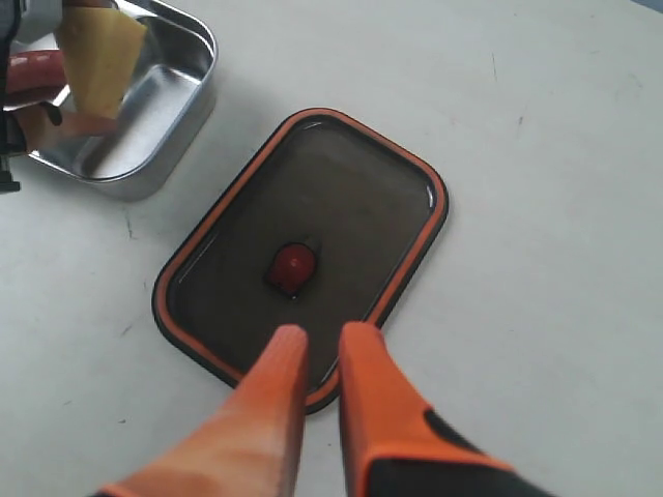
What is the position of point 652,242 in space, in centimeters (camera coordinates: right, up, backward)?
(25.9, -1.3, -41.6)

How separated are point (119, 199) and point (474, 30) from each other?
0.349 meters

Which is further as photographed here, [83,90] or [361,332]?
[83,90]

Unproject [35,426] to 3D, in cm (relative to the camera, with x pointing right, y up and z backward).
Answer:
(-19.6, -13.3, -34.3)

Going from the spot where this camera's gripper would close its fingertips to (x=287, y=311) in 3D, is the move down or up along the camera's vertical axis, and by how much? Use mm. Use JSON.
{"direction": "down", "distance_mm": 30}

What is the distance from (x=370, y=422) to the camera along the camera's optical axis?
79 millimetres

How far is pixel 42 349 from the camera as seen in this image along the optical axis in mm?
360

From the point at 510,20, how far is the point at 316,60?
0.190 meters

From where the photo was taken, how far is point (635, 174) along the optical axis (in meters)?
0.436

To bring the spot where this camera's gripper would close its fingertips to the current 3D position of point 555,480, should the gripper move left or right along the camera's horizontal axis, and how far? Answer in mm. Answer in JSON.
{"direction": "right", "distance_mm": 153}

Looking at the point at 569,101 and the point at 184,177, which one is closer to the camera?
the point at 184,177

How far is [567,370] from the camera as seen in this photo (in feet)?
1.235

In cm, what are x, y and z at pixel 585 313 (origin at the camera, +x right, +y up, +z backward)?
(19.5, -6.6, -39.2)

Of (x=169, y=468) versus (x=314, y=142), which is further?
(x=314, y=142)

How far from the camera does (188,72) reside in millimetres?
442

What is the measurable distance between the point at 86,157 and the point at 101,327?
13.9 cm

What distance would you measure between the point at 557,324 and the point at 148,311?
0.304 m

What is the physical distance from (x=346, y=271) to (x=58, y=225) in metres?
0.222

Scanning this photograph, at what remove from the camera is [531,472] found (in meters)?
0.350

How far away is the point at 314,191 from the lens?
16.19 inches

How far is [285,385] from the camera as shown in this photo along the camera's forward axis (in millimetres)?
88

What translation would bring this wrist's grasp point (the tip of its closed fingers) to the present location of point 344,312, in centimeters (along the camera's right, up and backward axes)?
(1.1, -3.1, -25.8)

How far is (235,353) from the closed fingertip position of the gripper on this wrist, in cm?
25.9

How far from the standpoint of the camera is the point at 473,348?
377mm

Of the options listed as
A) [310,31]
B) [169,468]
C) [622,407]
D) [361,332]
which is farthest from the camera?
[310,31]

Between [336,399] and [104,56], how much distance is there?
0.259m

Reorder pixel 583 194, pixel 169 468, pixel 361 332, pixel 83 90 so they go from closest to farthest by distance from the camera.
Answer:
pixel 169 468
pixel 361 332
pixel 83 90
pixel 583 194
